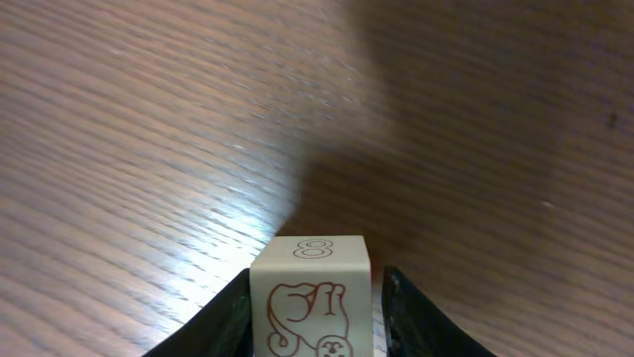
- Which has the larger depth value, the point at (429, 177) or the point at (366, 288)? Use a full sentence.
- Comparing the point at (366, 288) and the point at (429, 177), the more distant object is the point at (429, 177).
- Quick one: depth of the point at (614, 91) (cm)? Use a full sentence.
- The photo places the point at (614, 91) at a depth of 10 centimetres.
- the depth at the point at (143, 131) (cm)? Use a full sentence.
- Looking through the camera, the point at (143, 131) is about 11 centimetres away.
- For this image, is the point at (185, 77) less than 20 centimetres away from the camera?
- yes
- Checking: how far is the point at (68, 193) from my camera right now (cm)? Use a full sentence.
- The depth of the point at (68, 193) is 11 centimetres.
